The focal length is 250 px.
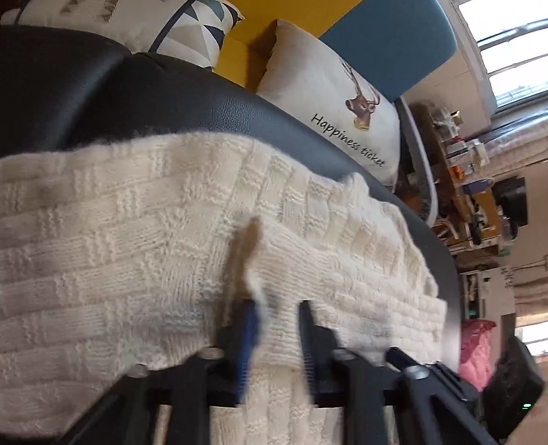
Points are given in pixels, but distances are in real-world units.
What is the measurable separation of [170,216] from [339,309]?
0.138 metres

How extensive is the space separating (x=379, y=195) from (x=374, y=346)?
20.7 cm

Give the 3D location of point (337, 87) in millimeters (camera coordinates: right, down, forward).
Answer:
(151, -330, 516)

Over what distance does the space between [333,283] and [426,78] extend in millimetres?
1240

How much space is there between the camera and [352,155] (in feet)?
2.019

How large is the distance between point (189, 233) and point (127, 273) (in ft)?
0.126

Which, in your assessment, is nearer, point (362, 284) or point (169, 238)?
point (169, 238)

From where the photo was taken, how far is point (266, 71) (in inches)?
19.01

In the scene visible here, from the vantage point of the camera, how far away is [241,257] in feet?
0.445

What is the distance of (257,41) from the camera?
545mm

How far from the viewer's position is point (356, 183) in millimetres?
232

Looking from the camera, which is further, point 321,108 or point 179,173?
point 321,108

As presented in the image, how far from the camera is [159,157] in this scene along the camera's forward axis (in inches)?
4.59

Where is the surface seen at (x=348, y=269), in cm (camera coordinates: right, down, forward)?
(6.3, 3.9, 19.6)

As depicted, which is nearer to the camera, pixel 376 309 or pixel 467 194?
pixel 376 309

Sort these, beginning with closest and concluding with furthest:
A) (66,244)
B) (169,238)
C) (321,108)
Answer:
(66,244)
(169,238)
(321,108)

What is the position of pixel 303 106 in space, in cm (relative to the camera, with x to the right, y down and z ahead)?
(6.4, -25.3, 49.0)

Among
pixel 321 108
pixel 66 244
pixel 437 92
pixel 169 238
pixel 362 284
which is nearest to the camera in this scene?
pixel 66 244

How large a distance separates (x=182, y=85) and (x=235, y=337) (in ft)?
0.614

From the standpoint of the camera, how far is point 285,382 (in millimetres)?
129

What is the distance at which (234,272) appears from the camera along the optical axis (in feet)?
0.430

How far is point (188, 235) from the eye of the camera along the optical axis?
12.0cm

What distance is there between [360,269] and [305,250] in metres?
0.076
